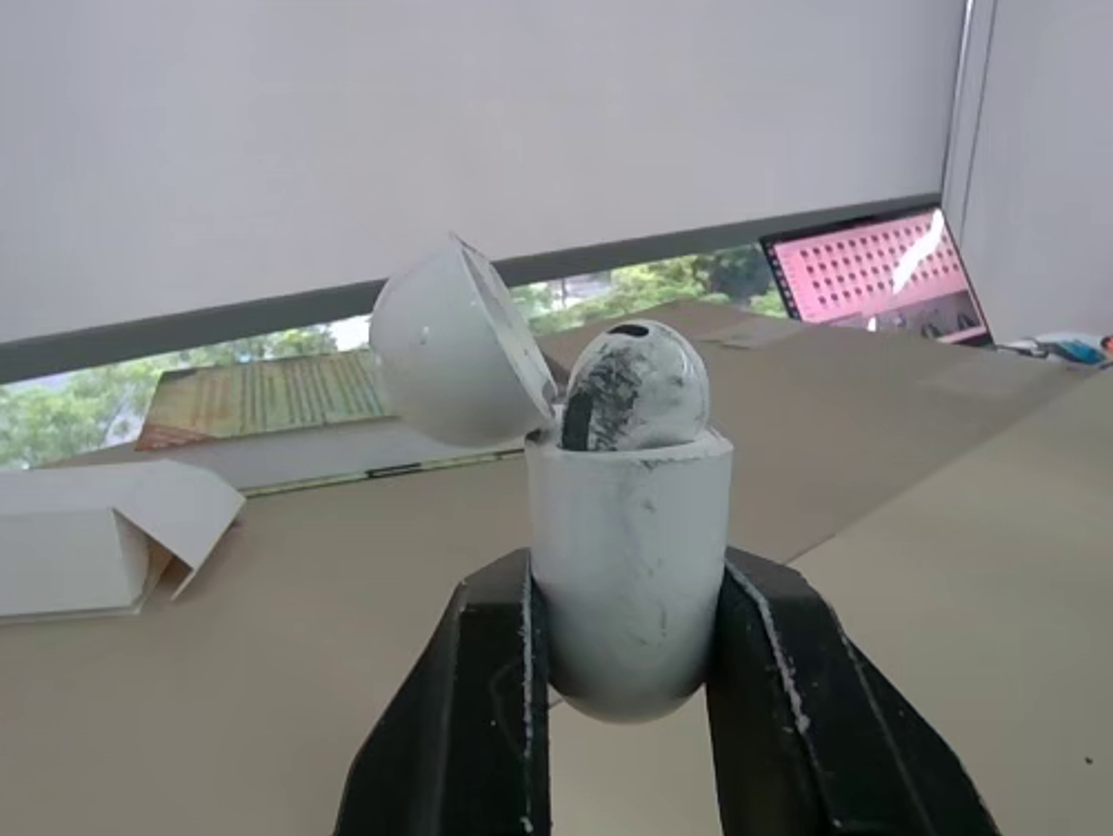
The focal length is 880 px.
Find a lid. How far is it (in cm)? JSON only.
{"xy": [465, 367], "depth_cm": 7.3}
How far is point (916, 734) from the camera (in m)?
0.065
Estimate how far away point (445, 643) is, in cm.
7.1
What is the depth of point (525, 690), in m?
0.066
